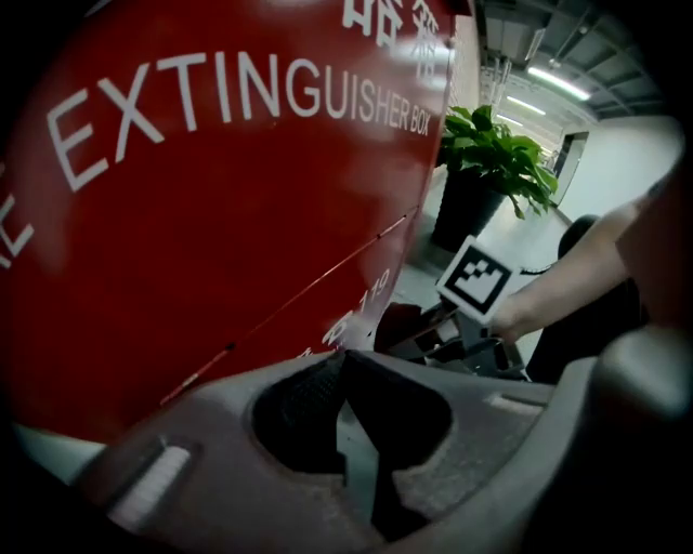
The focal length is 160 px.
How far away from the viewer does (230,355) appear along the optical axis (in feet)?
0.217

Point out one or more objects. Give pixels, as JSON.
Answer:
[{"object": "potted plant", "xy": [493, 150]}]

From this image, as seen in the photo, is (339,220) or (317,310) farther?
(317,310)

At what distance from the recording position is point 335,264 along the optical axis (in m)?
0.103

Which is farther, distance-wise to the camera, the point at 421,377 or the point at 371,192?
the point at 371,192

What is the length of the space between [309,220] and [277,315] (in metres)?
0.053

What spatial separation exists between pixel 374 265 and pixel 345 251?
6.2 centimetres

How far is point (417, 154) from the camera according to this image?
0.356 ft

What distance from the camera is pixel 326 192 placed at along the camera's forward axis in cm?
6.5

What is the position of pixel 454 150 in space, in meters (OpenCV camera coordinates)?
(0.354, -0.404, 0.397)

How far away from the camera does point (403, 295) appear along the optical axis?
20.64 inches

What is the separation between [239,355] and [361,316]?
0.174m

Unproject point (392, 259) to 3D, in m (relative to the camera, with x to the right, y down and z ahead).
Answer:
(0.059, -0.019, 0.199)

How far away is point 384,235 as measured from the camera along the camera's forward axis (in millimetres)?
141

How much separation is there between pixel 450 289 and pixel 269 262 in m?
0.163

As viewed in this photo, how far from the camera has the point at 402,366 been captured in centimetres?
7.3

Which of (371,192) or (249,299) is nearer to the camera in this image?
(249,299)

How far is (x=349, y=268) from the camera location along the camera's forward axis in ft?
0.397
